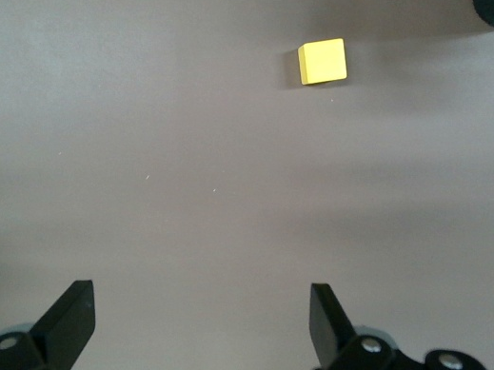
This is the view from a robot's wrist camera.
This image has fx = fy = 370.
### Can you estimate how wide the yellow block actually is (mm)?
Approx. 55 millimeters.

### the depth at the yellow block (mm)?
Approx. 459 millimeters.

